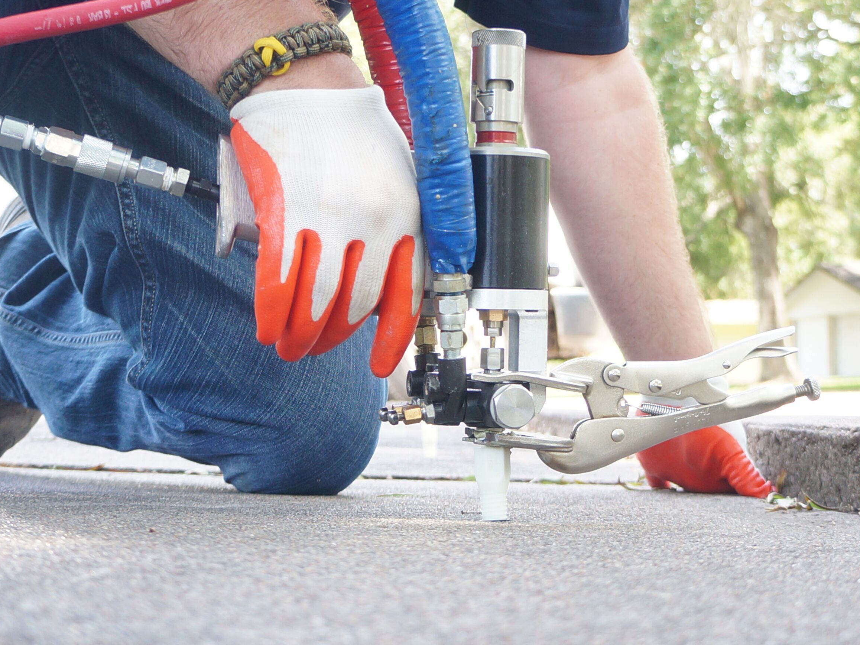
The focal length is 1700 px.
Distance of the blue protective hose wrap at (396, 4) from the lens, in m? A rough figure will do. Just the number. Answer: 1.31
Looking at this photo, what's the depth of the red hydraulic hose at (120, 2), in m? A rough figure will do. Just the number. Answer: 1.29
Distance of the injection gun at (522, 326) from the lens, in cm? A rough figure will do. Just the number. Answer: 134
